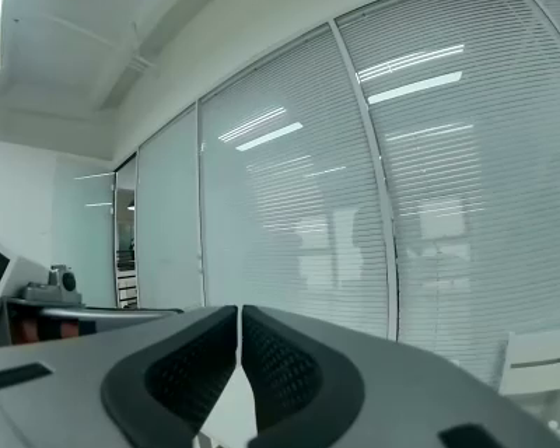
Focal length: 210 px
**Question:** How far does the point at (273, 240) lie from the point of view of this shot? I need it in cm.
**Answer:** 106.6

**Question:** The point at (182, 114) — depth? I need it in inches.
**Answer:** 59.9

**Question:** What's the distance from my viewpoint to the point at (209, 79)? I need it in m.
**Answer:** 1.330

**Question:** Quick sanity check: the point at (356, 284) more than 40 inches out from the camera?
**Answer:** no

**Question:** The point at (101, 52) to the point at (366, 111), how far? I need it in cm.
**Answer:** 303.5

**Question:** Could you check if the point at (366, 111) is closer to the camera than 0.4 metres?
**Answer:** no

